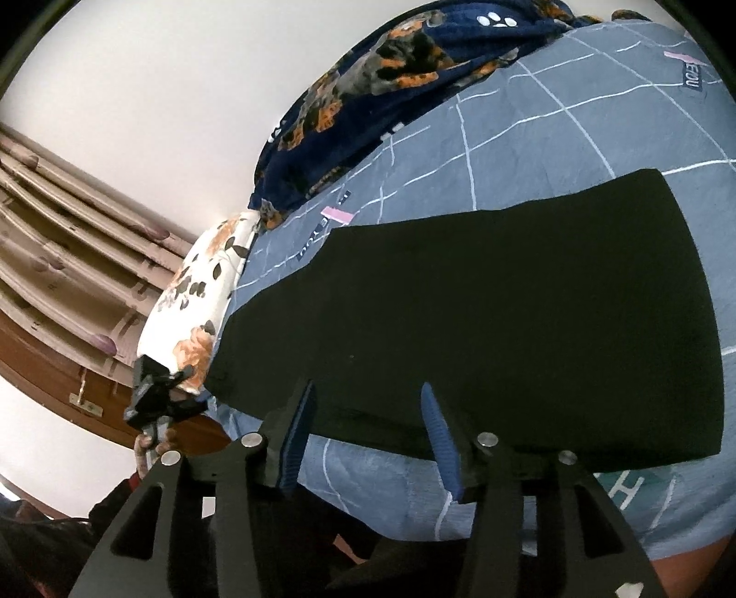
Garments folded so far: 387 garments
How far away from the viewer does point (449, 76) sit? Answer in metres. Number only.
0.292

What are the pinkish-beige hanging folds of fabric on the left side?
Curtains

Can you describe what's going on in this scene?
A gripper with two dark fingers is held over a bed, where a large piece of black fabric is spread out on a blue sheet with white lines. A floral pillow and a dark blue patterned blanket are also on the bed, and there are curtains to the left. At the lower left, a hand is holding another dark device.

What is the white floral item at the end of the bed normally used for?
Resting your head on

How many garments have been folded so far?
So far, 387 garments have been folded.

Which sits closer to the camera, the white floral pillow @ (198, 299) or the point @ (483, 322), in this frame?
point @ (483, 322)

